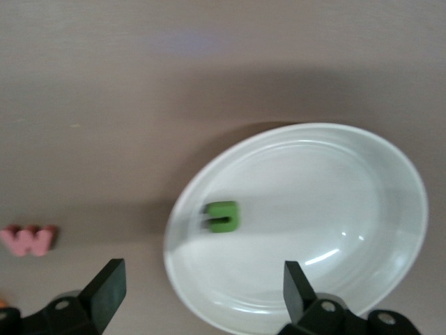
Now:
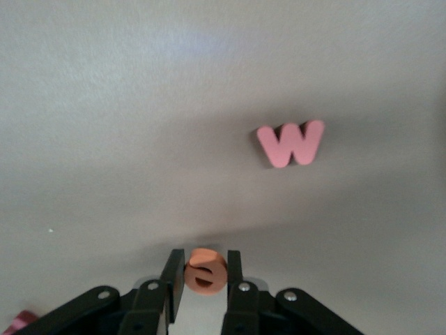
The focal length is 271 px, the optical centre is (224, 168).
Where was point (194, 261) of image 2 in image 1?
moved
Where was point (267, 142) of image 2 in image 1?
[7, 238]
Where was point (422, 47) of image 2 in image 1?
[123, 190]
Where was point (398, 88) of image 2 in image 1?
[110, 212]
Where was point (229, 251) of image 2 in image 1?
on the gripper
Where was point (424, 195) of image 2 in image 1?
[138, 277]
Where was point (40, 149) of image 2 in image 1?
out of view
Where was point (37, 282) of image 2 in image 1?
out of view
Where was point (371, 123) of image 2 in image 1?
[93, 231]
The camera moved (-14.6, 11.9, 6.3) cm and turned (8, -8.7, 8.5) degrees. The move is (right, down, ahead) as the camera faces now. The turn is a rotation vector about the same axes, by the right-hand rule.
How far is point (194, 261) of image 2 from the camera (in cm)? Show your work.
In image 1: it moved, so can't triangulate
Depth ~ 15.3 cm
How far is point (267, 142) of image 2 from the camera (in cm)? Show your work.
In image 1: (7, 238)
Lens distortion: small
With the camera's turn undone = (7, 238) rotated by (-8, 8.7, -8.5) degrees = (73, 298)
Shift in x = 73 - 267 = -194 px
Pixels from centre = 73 - 224 = -151 px
Depth = (focal length * move right - pixels from centre * move ahead) / shift = (271 * (-14.6) - (-151) * 6.3) / (-194) = (-3956.6 - (-951.3)) / (-194) = -3005.3 / (-194) = 15.5 cm
